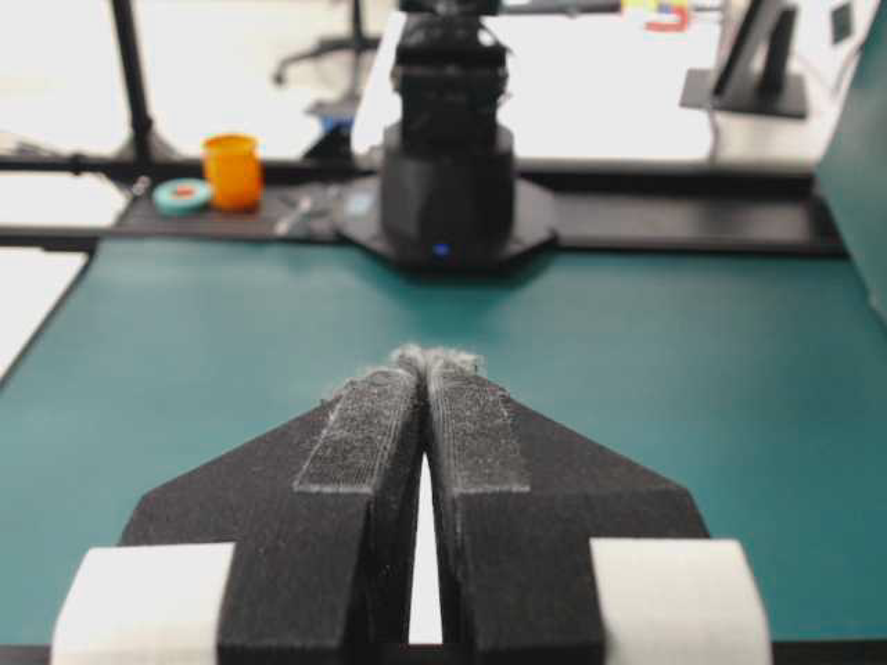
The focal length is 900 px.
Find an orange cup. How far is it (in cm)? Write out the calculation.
Location: (232, 169)
Opposite edges: (229, 135), (236, 211)
Apparent size = √((236 − 229)² + (211 − 135)²) = 76 px
True size ≈ 7.8 cm
Distance = focal length × true size / apparent size = 900 × 7.8 / 76 = 92.4 cm
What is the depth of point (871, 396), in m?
0.65
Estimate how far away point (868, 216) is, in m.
0.75
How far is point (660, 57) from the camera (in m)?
1.26
